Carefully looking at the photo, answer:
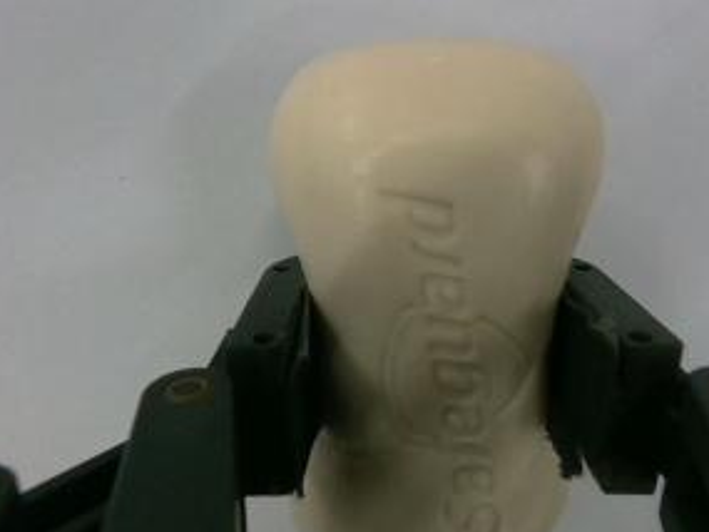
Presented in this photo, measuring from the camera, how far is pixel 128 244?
12.3 cm

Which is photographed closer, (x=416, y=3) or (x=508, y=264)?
(x=508, y=264)

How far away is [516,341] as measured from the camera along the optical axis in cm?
7.7

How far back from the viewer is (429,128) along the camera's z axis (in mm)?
68

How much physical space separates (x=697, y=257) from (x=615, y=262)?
20 mm

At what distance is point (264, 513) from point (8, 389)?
67 mm

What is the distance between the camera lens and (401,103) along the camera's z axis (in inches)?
2.76

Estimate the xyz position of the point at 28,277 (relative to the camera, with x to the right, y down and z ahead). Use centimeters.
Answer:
(-7.3, 0.2, 12.5)

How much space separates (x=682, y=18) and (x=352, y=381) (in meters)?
0.105

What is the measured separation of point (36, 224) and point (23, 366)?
34 millimetres

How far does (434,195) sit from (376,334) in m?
0.021

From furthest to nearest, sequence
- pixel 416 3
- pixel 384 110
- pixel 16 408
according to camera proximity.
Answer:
1. pixel 16 408
2. pixel 416 3
3. pixel 384 110

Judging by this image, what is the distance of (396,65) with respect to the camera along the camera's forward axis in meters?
0.073

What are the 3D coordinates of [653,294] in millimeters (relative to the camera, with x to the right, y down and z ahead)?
(72, 7, 126)

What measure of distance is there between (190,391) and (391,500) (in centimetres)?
3.5

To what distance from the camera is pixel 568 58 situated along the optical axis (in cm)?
11.4

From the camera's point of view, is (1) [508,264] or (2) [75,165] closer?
(1) [508,264]

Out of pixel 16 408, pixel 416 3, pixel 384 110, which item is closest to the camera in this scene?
pixel 384 110

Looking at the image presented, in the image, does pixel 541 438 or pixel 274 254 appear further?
pixel 274 254

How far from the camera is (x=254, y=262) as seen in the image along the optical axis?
124mm

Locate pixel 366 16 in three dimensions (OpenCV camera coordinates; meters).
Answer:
(0.003, -0.052, 0.112)

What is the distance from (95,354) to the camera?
0.129 meters

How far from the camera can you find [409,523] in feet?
0.269
